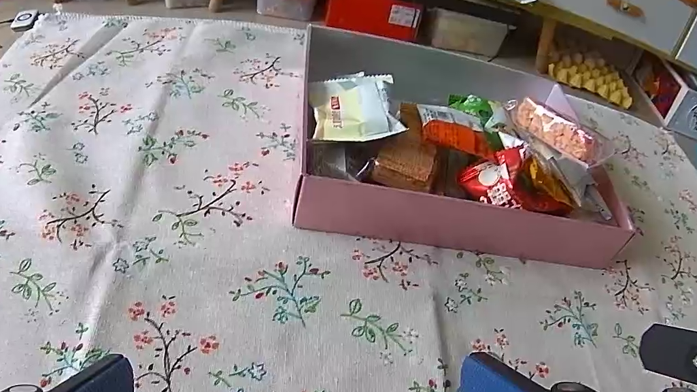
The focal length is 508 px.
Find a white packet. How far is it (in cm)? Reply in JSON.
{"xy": [353, 110], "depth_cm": 32.3}
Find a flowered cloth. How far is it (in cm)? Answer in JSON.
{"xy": [98, 198], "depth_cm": 31.8}
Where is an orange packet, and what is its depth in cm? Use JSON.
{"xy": [458, 134], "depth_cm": 31.4}
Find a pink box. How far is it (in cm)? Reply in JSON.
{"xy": [451, 222], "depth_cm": 30.9}
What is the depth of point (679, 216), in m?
0.406
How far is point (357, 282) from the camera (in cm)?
30.0
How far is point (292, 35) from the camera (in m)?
0.484
